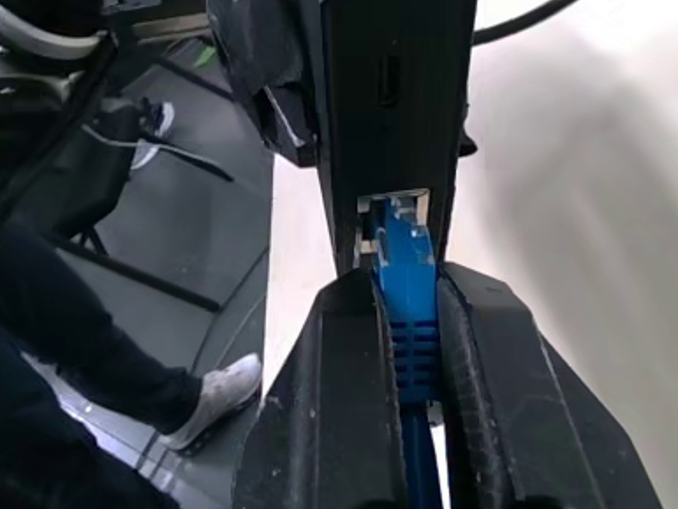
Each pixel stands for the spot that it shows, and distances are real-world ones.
Point x=129, y=23 lies at a distance from point x=32, y=134 of about 12.5 cm.
Measured in 3D, the distance from point x=411, y=404 to point x=596, y=226 is 16.4 cm.
From the lens, point x=411, y=404 is about 8.3 cm away.
The segment joining point x=560, y=168 and point x=471, y=439 has a length of 20.2 cm.
Relative to the camera, point x=32, y=134 sits at a depth of 28.2 cm.
Point x=471, y=439 lies at roughly 6.6 cm from the camera.
